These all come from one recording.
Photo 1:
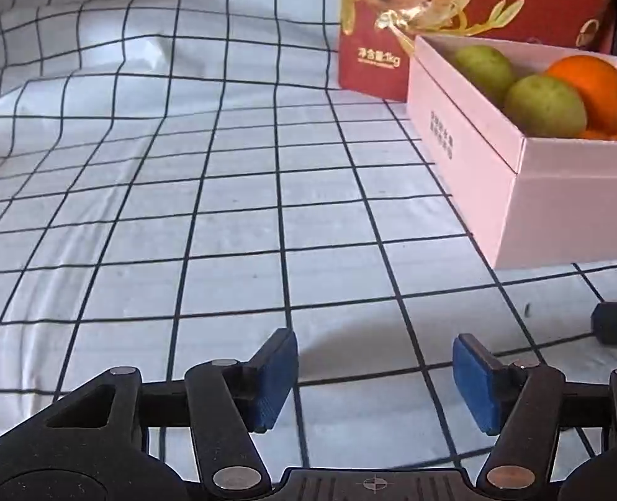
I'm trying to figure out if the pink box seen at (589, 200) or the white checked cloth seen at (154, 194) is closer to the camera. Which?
The pink box.
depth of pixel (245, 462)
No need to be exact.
Roughly 7 cm from the viewpoint.
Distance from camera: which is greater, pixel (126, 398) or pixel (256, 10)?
Pixel (256, 10) is the more distant one.
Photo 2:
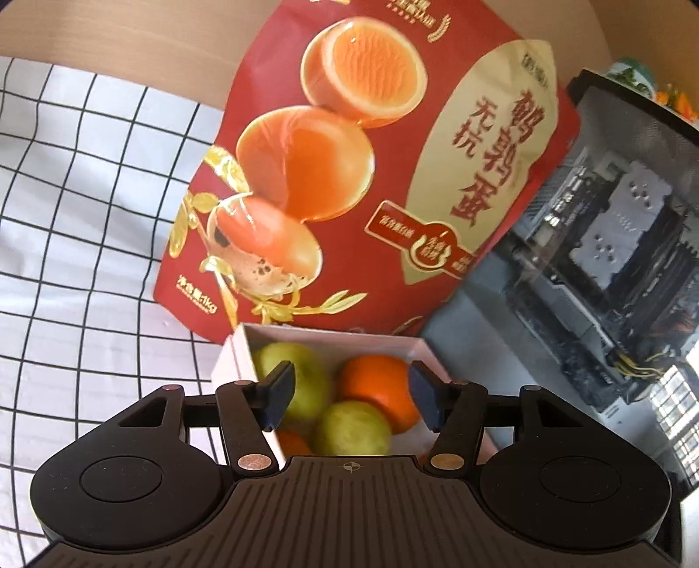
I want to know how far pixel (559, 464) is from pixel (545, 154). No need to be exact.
Around 28 cm.
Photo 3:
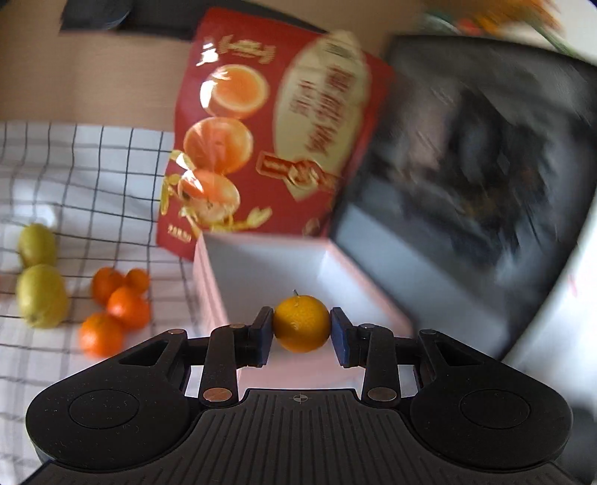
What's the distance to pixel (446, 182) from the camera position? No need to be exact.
31 cm.
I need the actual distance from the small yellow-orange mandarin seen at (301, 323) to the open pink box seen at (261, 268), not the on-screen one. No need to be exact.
Looks like 26 cm.
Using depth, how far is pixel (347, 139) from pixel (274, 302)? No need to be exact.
Straight line: 24 cm.
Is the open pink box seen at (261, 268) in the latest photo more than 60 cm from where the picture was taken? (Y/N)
N
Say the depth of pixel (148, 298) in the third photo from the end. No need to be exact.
Maybe 20 cm.
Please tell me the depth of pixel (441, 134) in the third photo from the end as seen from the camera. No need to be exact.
About 27 cm.
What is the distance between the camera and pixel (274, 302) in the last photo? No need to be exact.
It's 36 cm away.
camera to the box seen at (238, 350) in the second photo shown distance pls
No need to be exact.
Close to 19 cm.
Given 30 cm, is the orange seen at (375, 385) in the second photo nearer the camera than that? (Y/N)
Y
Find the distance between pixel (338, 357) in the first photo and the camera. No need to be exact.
About 17 cm.
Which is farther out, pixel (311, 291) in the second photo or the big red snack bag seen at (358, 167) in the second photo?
Pixel (311, 291) in the second photo, I'd say.
